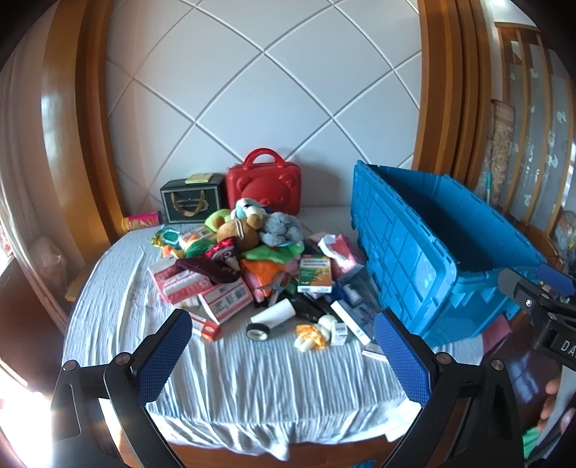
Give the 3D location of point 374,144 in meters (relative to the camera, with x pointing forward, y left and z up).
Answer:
(0.926, -0.434, 0.488)

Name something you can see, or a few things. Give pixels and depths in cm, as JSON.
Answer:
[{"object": "cloth-covered counter", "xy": [252, 378], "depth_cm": 41.1}, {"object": "grey plush", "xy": [283, 229], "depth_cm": 59.8}, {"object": "brown teddy bear", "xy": [239, 230], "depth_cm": 58.3}]

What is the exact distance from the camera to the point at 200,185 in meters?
0.845

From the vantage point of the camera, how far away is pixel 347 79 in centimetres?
74.0

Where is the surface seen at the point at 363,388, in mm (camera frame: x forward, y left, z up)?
(382, -171, -307)

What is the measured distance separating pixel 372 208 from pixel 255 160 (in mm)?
565

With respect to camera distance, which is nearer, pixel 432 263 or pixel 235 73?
pixel 432 263

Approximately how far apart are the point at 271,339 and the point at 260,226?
29.8 cm

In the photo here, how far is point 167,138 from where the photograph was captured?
32.11 inches

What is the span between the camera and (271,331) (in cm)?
51.7

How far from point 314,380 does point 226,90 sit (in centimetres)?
103.4

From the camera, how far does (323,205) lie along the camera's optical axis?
1.096 metres

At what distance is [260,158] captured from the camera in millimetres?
891

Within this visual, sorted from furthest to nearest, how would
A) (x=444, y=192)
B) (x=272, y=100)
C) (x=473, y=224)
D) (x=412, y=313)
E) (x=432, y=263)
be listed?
(x=272, y=100) > (x=444, y=192) > (x=473, y=224) > (x=412, y=313) > (x=432, y=263)

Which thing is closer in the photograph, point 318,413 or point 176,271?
point 318,413

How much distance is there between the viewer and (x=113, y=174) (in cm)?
78.7

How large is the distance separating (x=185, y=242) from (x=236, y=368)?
461mm

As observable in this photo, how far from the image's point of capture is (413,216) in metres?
0.370
